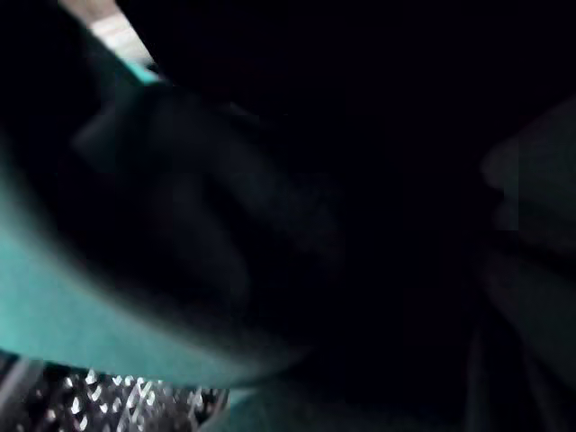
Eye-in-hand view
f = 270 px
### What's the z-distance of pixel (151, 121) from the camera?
Around 7 cm

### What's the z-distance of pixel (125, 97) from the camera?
Around 7 cm

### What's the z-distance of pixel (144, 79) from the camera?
Around 8 cm

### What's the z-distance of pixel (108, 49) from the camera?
Around 7 cm

